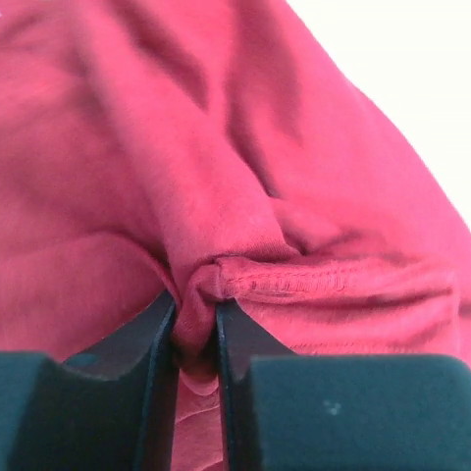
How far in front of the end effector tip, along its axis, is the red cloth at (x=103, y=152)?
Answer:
2.9 cm
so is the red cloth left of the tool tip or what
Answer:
yep
